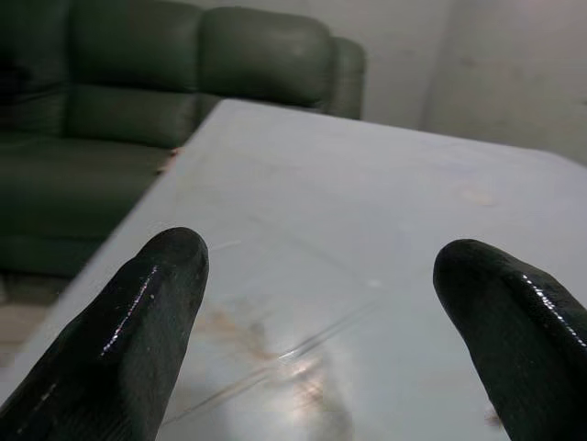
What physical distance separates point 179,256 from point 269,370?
148 mm

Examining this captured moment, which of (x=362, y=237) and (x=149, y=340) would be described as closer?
(x=149, y=340)

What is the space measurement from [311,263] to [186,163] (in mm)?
238

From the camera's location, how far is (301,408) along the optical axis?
19.2cm

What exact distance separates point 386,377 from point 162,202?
262 millimetres

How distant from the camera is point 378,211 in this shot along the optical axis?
419 mm

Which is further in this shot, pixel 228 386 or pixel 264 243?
pixel 264 243

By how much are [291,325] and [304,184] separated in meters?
0.244

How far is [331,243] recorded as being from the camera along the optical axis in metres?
0.343

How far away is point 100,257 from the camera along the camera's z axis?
0.275m

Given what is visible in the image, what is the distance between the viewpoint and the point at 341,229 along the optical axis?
0.369 meters

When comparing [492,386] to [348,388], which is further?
[348,388]

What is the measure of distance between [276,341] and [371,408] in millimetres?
66

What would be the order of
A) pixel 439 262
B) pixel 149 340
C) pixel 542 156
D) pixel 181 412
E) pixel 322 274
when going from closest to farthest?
pixel 149 340
pixel 439 262
pixel 181 412
pixel 322 274
pixel 542 156

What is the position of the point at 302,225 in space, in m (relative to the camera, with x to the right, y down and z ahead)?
(0.006, 0.006, 0.365)

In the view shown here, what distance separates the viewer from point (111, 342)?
0.058 m

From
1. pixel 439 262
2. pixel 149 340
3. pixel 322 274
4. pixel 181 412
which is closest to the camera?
pixel 149 340

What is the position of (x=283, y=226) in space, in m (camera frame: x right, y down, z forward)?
(-0.012, 0.007, 0.358)

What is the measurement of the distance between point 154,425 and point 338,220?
12.83 inches

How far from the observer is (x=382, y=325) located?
0.255 meters

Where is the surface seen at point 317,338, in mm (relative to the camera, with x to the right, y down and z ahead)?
(14, 76, 237)

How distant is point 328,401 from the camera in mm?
198

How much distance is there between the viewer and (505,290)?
0.074 metres
